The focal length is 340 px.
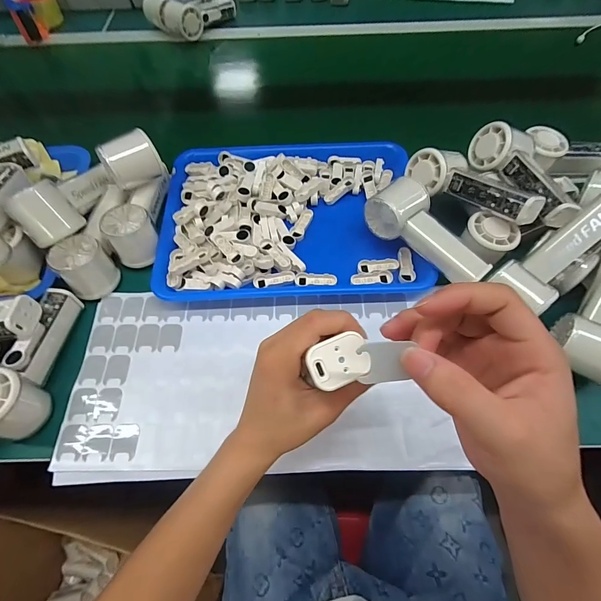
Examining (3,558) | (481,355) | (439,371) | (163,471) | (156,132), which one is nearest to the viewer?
(439,371)

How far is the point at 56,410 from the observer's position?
0.35 metres

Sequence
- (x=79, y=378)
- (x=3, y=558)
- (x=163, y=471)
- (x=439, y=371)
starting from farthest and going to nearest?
(x=3, y=558) → (x=79, y=378) → (x=163, y=471) → (x=439, y=371)

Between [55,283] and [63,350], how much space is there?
81 millimetres

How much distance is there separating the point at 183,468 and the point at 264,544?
0.20 meters

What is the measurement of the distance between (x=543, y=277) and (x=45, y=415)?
0.54 meters

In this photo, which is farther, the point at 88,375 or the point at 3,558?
the point at 3,558

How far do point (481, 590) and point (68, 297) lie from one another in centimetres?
56.7

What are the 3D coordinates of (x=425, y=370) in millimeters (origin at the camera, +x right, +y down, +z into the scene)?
(63, 35, 169)

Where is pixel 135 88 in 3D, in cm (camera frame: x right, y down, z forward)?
(-46.8, -60.1, 95.0)

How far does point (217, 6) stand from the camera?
70.6 centimetres

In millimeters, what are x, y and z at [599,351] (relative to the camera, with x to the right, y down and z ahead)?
(282, 48, 316)

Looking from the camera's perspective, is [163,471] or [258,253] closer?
[163,471]

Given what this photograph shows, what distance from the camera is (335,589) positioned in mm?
399

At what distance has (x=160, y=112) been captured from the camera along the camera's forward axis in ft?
3.40

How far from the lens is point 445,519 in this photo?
41.2 cm

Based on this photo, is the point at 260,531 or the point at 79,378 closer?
the point at 79,378

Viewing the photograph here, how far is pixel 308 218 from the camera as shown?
0.46 metres

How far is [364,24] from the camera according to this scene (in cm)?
81.3

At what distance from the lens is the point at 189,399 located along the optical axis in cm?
35.7

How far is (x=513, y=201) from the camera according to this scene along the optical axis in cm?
35.4

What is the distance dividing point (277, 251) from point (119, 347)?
21.5cm

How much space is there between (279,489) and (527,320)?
44.1 centimetres
